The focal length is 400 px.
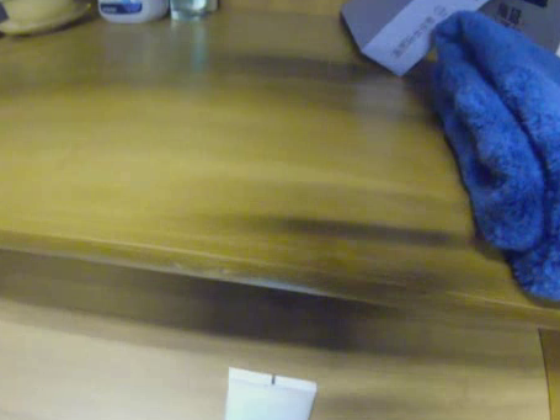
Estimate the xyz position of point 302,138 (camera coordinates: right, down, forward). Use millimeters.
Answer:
(10, -36, 174)

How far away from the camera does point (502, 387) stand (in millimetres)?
210

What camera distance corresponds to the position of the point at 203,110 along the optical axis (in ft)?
0.607

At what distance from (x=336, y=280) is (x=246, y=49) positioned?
0.670 ft

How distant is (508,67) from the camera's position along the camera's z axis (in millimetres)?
135

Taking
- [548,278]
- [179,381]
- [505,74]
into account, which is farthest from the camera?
[179,381]

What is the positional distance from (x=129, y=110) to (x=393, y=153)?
0.123 meters

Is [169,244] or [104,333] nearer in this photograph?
[169,244]

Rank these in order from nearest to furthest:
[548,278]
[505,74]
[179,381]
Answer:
[548,278]
[505,74]
[179,381]

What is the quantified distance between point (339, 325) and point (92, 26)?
0.345m

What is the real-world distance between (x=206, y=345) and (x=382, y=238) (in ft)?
0.449

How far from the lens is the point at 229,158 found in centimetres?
15.8

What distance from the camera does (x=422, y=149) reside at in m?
0.181

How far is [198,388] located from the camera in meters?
0.196

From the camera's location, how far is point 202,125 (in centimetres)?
17.4

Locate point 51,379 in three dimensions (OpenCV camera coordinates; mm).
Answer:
(-135, 107, 188)

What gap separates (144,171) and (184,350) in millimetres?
127

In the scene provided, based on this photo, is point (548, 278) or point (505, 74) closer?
point (548, 278)

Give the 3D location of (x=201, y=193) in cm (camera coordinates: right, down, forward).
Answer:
(-2.7, -0.7, 14.0)

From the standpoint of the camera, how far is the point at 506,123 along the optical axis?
12.6 centimetres

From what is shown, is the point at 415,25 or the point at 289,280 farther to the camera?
the point at 415,25

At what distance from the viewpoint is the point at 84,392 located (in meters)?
0.186

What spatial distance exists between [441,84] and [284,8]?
0.833 feet
